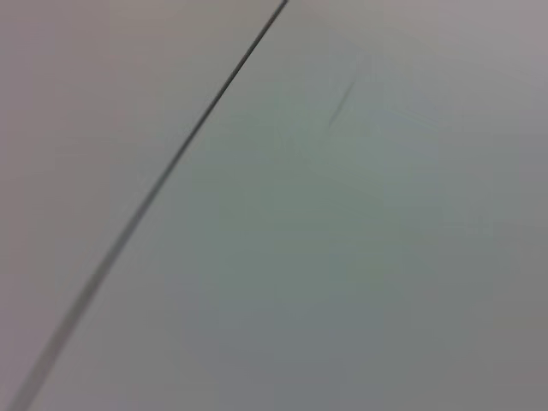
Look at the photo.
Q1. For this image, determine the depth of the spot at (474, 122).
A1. 415 mm

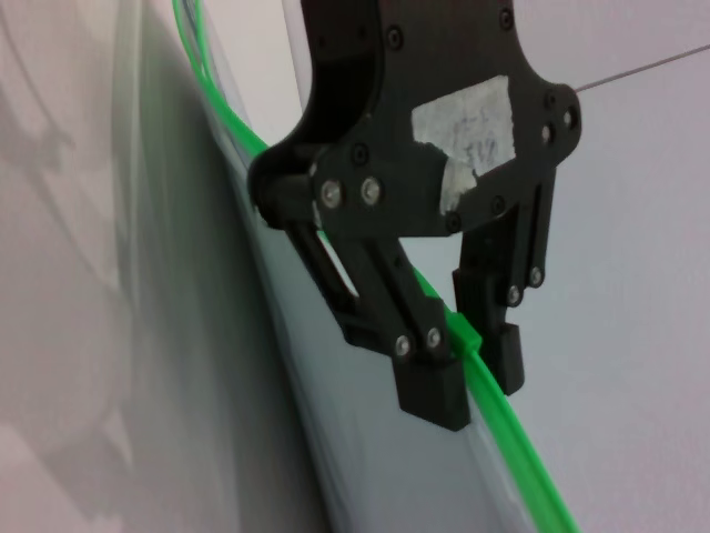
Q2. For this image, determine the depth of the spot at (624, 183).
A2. 486 mm

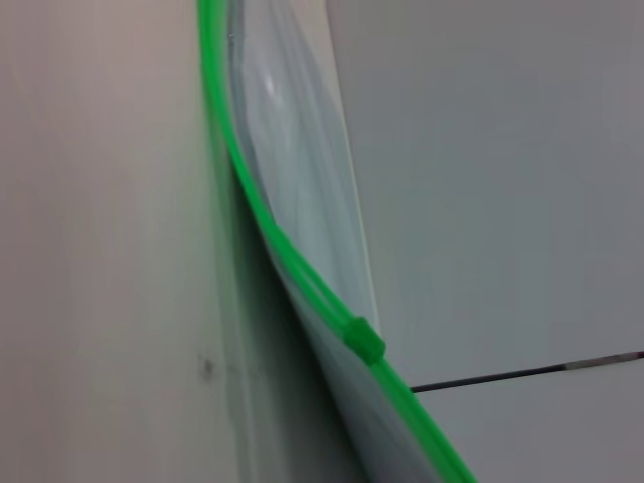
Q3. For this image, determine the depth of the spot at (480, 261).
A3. 430 mm

